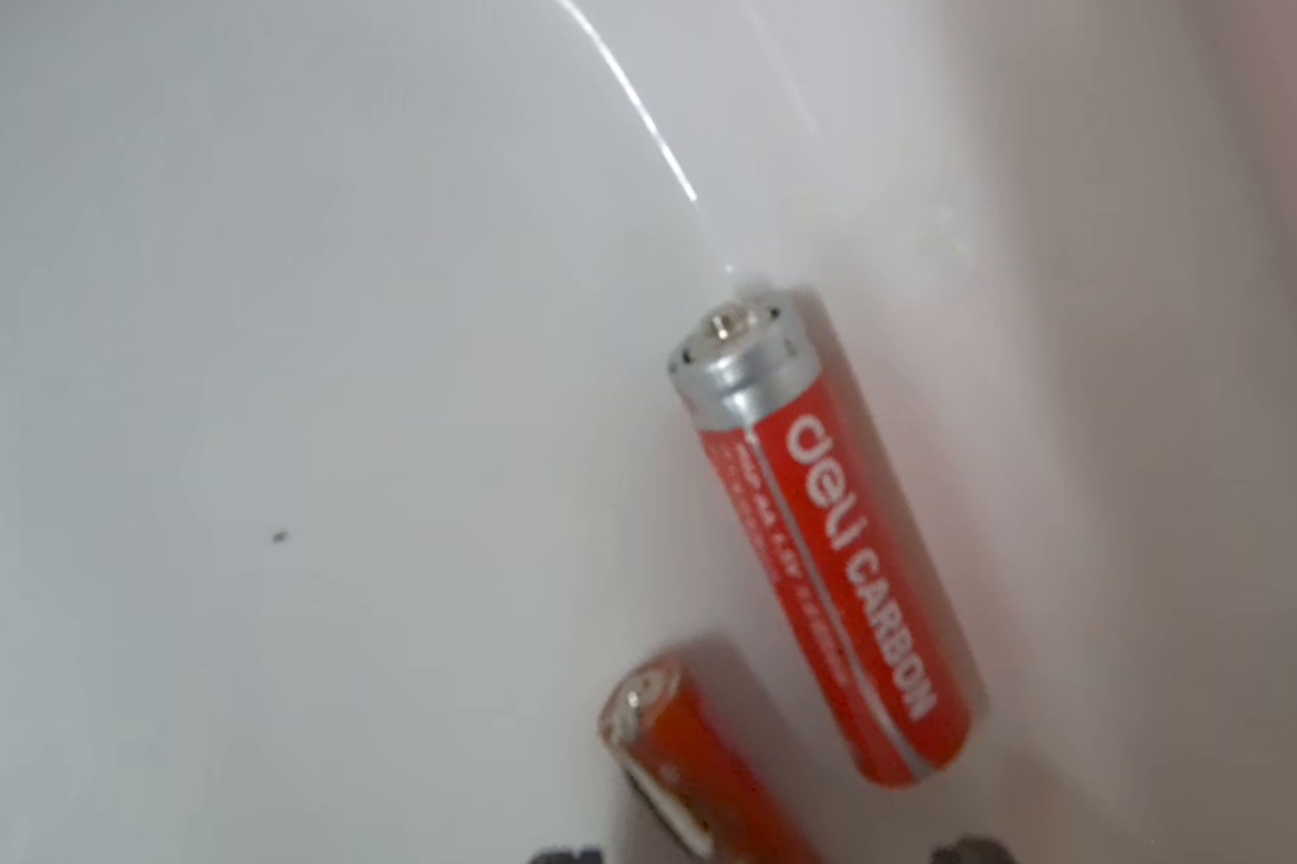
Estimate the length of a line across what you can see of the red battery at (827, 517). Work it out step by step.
True size ≈ 5.0 cm
Opposite edges: (727, 302), (945, 768)
Size in the image = √((945 − 727)² + (768 − 302)²) = 514 px
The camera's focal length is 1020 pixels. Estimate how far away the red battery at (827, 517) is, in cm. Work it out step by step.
Depth = focal length × true size / size in the image = 1020 × 5.0 / 514 = 9.9 cm
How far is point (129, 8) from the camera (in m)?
0.09
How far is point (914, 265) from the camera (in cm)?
11.1
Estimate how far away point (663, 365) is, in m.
0.10
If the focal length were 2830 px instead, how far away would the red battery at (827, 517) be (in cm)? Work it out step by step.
Depth = focal length × true size / size in the image = 2830 × 5.0 / 514 = 27.5 cm
